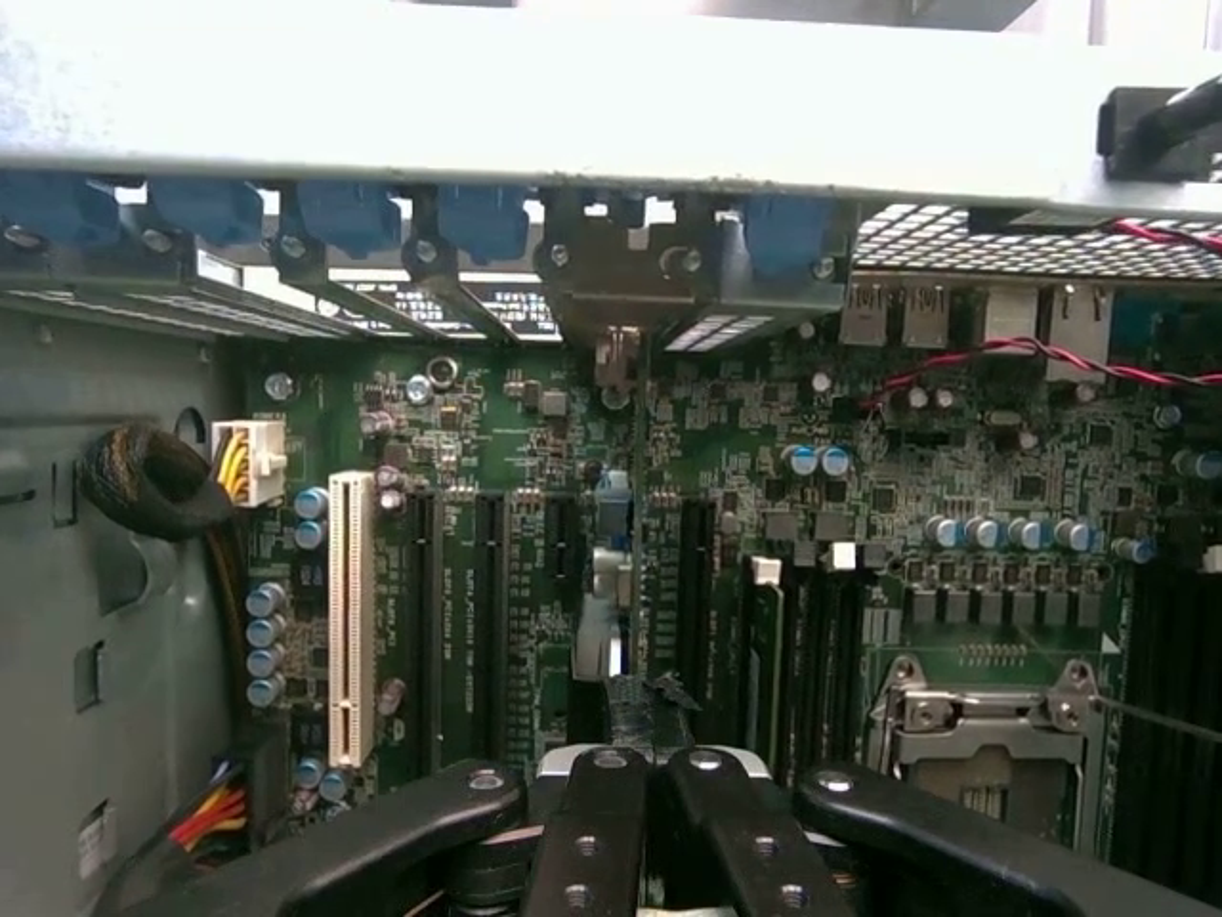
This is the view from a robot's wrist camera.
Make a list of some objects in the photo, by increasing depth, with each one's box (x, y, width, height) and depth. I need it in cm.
- blue plastic clip: [296, 180, 107, 80]; 10.3 cm
- blue plastic clip: [0, 172, 120, 76]; 10.3 cm
- blue plastic clip: [437, 185, 92, 81]; 10.4 cm
- blue plastic clip: [147, 178, 116, 68]; 10.4 cm
- blue plastic clip: [743, 195, 89, 84]; 10.5 cm
- white power connector: [212, 420, 76, 88]; 21.2 cm
- white PCI slot: [328, 472, 48, 296]; 21.8 cm
- blue capacitor: [292, 487, 36, 35]; 22.1 cm
- blue capacitor: [292, 520, 35, 30]; 22.1 cm
- blue capacitor: [817, 445, 35, 33]; 22.2 cm
- blue capacitor: [783, 445, 36, 31]; 22.2 cm
- blue capacitor: [246, 615, 38, 35]; 22.2 cm
- blue capacitor: [244, 583, 42, 34]; 22.2 cm
- blue capacitor: [246, 644, 38, 34]; 22.2 cm
- blue capacitor: [246, 674, 38, 35]; 22.3 cm
- black RAM slot: [399, 493, 44, 283]; 22.4 cm
- blue capacitor: [294, 757, 33, 34]; 22.6 cm
- blue capacitor: [319, 770, 32, 32]; 22.6 cm
- black RAM slot: [678, 499, 38, 242]; 22.6 cm
- black RAM slot: [472, 493, 38, 267]; 22.7 cm

